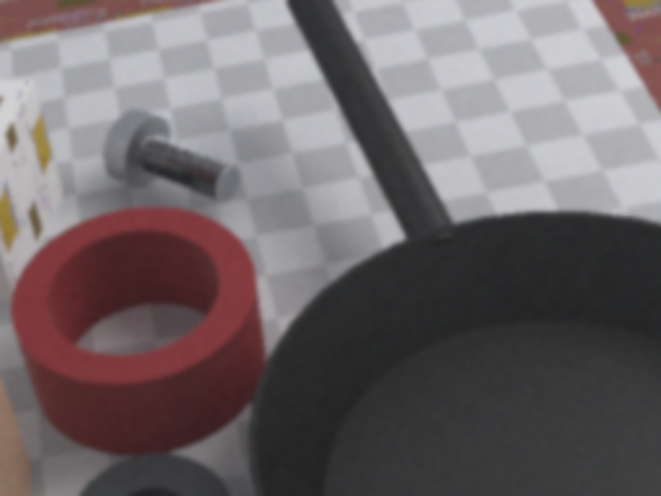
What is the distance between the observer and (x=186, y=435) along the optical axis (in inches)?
23.07

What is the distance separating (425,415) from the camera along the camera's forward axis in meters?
0.592

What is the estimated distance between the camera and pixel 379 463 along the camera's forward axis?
1.886ft

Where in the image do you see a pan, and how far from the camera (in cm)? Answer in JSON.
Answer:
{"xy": [574, 448], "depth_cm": 57.6}

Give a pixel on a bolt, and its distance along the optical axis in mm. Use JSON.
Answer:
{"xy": [158, 158], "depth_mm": 694}

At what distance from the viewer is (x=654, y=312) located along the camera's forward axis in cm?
61.5

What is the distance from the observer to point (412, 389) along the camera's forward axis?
23.74 inches

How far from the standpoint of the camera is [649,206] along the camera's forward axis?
0.683m

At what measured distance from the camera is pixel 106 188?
2.358 feet
